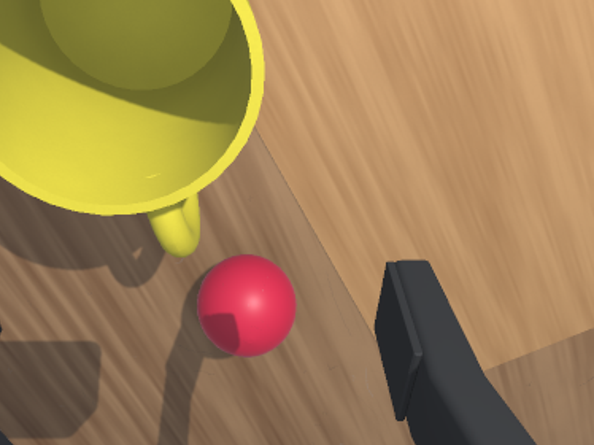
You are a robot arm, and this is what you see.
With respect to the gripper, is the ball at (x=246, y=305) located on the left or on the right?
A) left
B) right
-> B) right
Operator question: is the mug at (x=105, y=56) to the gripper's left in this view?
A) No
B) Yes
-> B) Yes
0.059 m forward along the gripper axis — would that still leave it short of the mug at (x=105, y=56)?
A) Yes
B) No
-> A) Yes
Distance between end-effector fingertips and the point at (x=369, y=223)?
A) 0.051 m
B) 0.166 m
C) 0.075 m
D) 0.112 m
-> B) 0.166 m
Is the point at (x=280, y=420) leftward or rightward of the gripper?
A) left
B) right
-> B) right
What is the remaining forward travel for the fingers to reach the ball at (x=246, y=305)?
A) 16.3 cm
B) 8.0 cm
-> B) 8.0 cm
